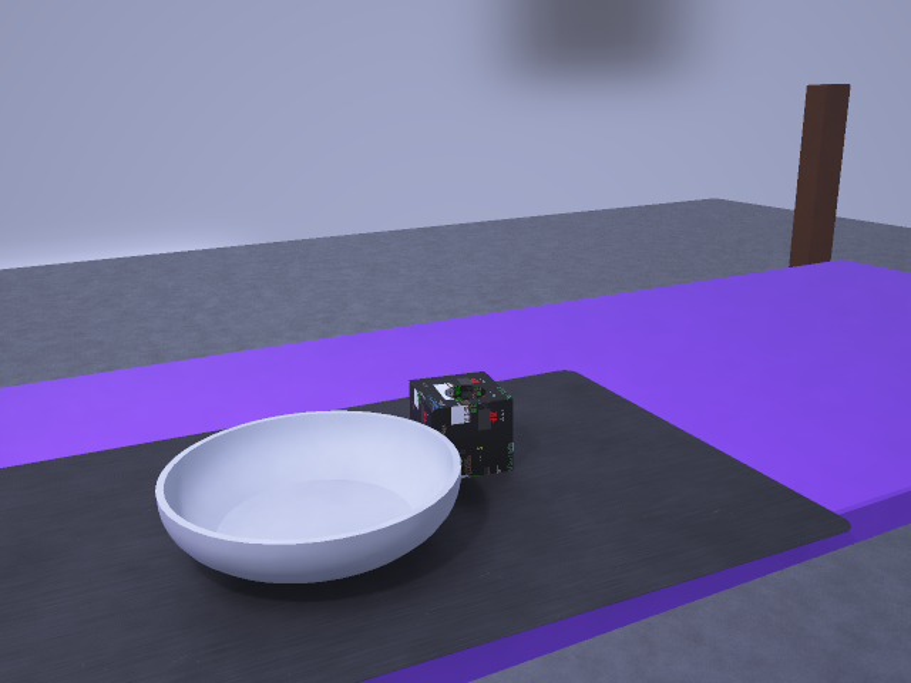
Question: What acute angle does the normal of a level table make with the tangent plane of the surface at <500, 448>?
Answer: 0 deg

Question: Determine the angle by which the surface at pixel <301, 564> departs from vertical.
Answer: 14 deg

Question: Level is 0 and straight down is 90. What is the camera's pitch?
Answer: 17 deg

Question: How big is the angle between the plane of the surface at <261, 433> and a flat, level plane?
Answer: 84 deg

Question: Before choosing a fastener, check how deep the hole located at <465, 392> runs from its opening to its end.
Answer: 0.4 inches

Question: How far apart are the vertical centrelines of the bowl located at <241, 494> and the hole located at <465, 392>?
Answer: 5.3 inches

